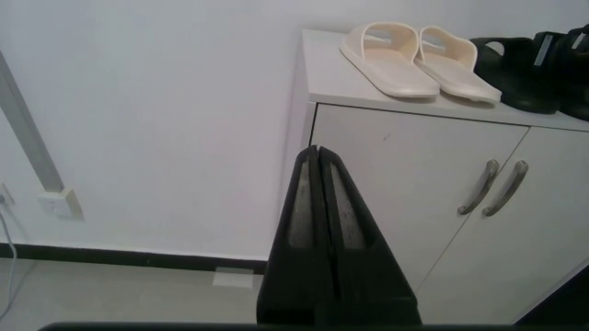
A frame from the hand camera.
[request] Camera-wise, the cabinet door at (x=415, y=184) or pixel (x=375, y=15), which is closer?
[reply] cabinet door at (x=415, y=184)
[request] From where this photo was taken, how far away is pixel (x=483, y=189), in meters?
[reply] 0.411
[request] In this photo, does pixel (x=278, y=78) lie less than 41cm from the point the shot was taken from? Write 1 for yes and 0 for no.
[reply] 0
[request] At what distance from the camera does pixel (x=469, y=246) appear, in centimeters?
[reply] 51.1
